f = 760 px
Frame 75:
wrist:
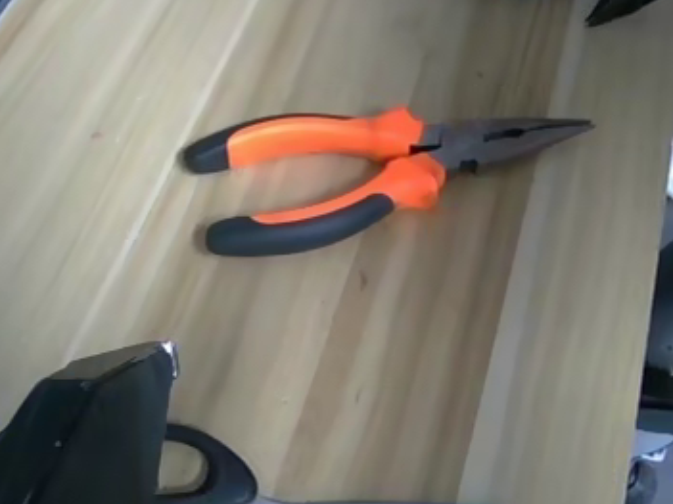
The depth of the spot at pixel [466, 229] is 29 cm.
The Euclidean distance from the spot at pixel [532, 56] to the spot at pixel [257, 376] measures 19 cm.
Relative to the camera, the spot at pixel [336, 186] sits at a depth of 30 cm.
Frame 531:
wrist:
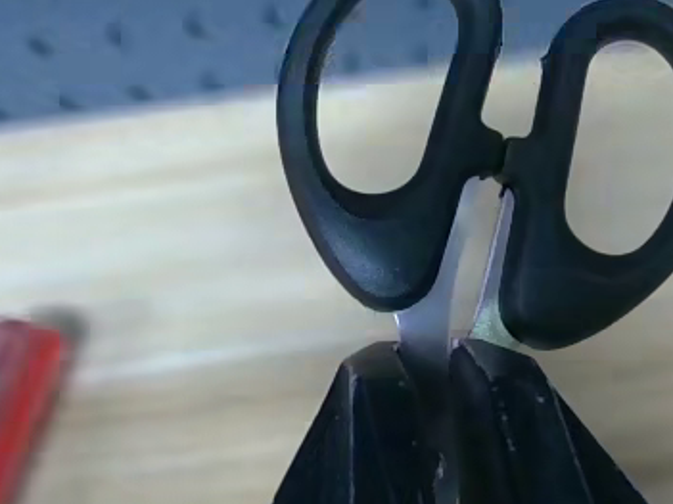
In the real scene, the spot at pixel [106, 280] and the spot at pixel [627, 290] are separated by 16 cm, point to point.
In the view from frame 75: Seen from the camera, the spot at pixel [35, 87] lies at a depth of 31 cm.
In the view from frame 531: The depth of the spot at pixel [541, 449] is 7 cm.
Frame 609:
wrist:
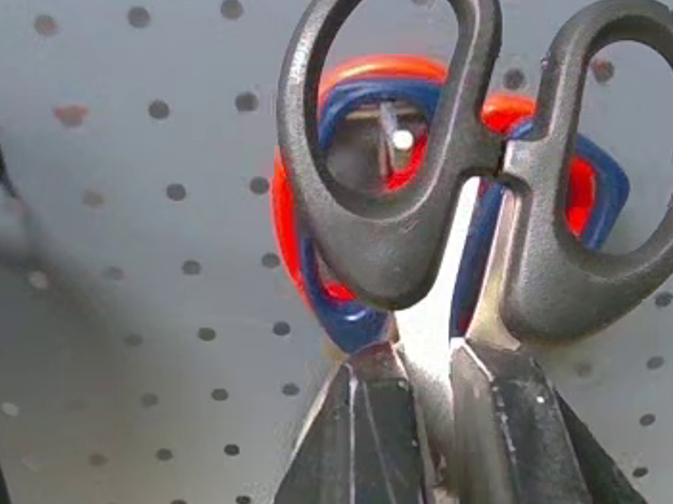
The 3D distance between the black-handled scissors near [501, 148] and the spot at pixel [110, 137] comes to 14 cm.
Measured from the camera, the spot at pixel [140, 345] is 24 cm away.
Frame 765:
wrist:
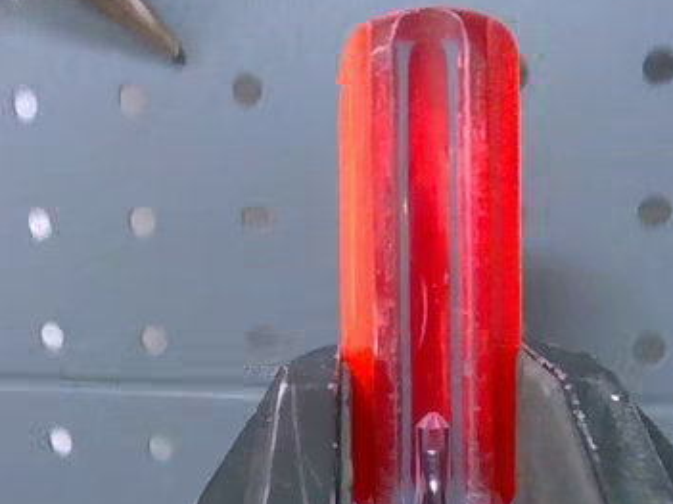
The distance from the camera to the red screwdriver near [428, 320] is 9 cm.
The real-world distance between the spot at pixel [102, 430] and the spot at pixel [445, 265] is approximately 10 cm.
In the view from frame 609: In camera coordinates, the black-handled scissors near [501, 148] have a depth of 10 cm.
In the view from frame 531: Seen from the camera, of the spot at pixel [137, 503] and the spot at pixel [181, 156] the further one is the spot at pixel [181, 156].
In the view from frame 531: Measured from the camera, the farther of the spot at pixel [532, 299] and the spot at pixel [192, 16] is the spot at pixel [192, 16].
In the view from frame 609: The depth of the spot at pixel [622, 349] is 24 cm.
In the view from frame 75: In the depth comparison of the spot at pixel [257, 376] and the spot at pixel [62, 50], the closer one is the spot at pixel [257, 376].
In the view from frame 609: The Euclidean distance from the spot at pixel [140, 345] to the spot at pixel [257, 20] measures 11 cm.
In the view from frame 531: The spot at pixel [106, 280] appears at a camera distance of 22 cm.
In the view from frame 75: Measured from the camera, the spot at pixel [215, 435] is 24 cm away.
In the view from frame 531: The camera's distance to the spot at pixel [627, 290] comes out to 9 cm.
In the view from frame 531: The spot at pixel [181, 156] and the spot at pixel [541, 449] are 19 cm apart.
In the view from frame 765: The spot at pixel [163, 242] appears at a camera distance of 15 cm.
